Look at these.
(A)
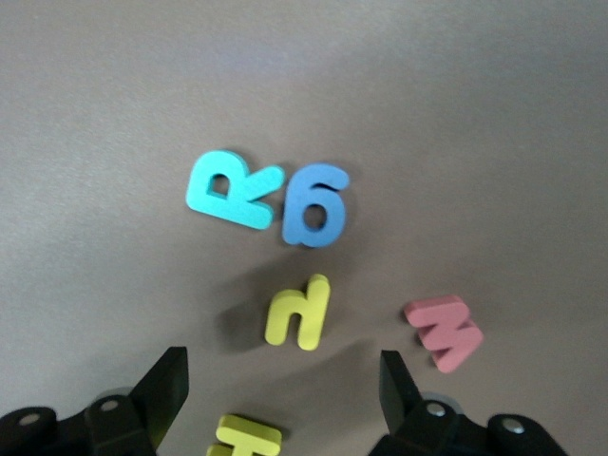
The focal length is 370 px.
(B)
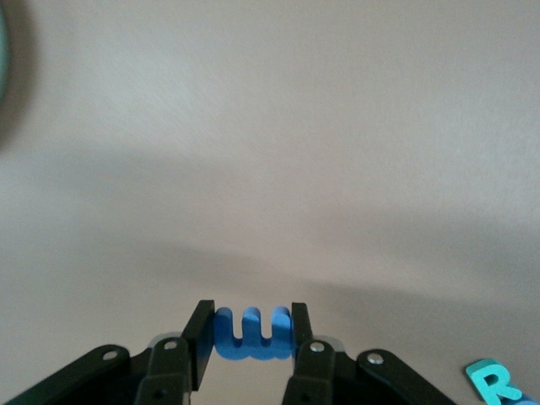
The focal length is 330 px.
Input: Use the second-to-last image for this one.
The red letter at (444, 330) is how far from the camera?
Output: 6.2 in.
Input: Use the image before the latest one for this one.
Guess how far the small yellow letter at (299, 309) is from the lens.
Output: 6.1 in.
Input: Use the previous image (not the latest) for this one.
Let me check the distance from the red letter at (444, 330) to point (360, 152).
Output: 3.3 in.
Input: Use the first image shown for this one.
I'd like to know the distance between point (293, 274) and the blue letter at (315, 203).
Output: 1.4 in.
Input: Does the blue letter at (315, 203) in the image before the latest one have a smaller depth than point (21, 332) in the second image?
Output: Yes.
